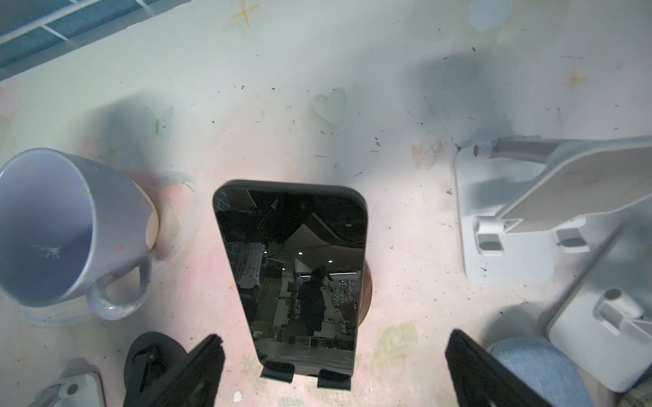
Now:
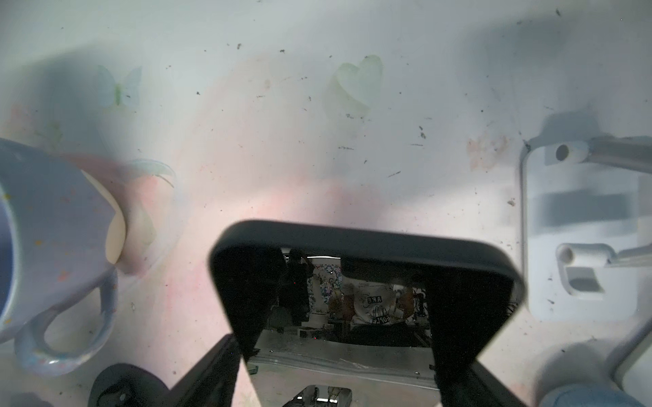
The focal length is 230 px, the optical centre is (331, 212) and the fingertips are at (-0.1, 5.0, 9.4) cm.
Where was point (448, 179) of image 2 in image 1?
[399, 176]
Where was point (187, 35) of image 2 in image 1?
[206, 81]
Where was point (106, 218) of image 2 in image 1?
[146, 212]
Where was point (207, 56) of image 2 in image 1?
[220, 95]
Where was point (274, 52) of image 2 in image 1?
[267, 90]
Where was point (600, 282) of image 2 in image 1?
[502, 243]
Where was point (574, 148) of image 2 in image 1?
[482, 146]
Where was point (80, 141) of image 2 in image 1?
[129, 161]
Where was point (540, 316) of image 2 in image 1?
[476, 281]
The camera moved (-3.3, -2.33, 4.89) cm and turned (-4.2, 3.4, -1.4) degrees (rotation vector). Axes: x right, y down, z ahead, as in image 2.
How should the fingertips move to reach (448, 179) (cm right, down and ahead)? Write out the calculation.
Same point in image 1: (399, 176)
Lens distortion: small
Corrected for the turn = (399, 176) rotated by (4.2, -3.4, 1.4) degrees = (386, 161)
Shift in x = 386 - 448 = -62 px
Pixels from centre = 386 - 331 = 55 px
Depth = (focal length * move right - pixels from centre * move ahead) / shift = (230 * (-3.3) - 55 * 4.89) / (-62) = (-759 - 268.95) / (-62) = -1027.95 / (-62) = 16.6 cm
Right of the camera = (x - centre x) * depth / focal length = (448 - 331) * 16.6 / 230 = 8.4 cm
Down from the camera = (y - centre y) * depth / focal length = (179 - 212) * 16.6 / 230 = -2.4 cm
Offset = (right, down, depth) - fingertips = (8.4, -2.4, 16.6) - (-0.1, 5.0, 9.4) = (8.5, -7.4, 7.2) cm
Would the fingertips close on that exact spot? no
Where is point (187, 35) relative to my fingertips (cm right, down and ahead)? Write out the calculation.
Same point in image 1: (206, 81)
Lens distortion: small
Corrected for the turn = (206, 81) rotated by (4.2, -3.4, 1.4) degrees = (185, 49)
Shift in y = 49 - 35 = 14 px
Pixels from centre = 49 - 212 = -163 px
Depth = (focal length * move down - pixels from centre * move ahead) / shift = (230 * (-2.33) - (-163) * 4.89) / 14 = (-535.9 - (-797.07)) / 14 = 261.17 / 14 = 18.7 cm
Right of the camera ≈ -11.8 cm
Down from the camera ≈ -13.6 cm
Offset = (right, down, depth) - fingertips = (-11.8, -13.6, 18.7) - (-0.1, 5.0, 9.4) = (-11.7, -18.6, 9.3) cm
Would the fingertips close on that exact spot? no
